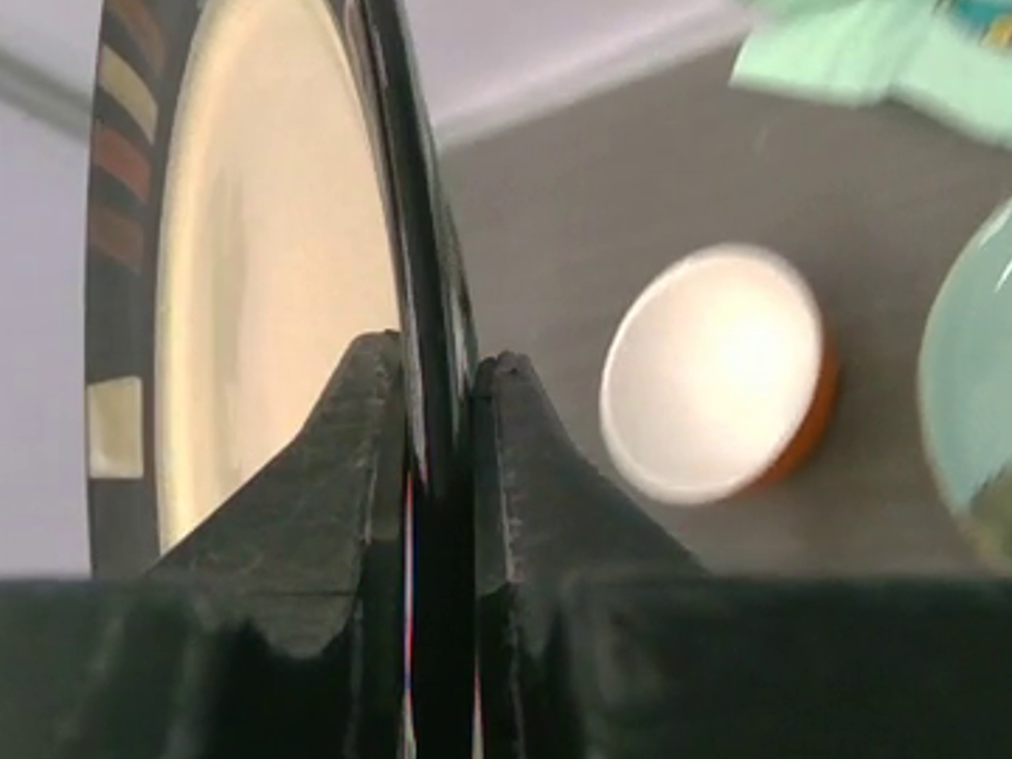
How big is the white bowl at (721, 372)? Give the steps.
Actual span ≈ 11.0 cm
Edge pixels: (675, 265), (748, 483)
Span in the image = √((748 − 675)² + (483 − 265)²) = 230 px
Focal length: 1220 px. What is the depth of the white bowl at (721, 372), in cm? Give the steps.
Depth = focal length × actual span / span in the image = 1220 × 11.0 / 230 = 58.3 cm
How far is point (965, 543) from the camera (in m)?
0.490
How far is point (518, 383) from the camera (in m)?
0.132
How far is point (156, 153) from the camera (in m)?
0.252
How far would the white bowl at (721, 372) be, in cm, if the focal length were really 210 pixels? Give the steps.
Depth = focal length × actual span / span in the image = 210 × 11.0 / 230 = 10.0 cm
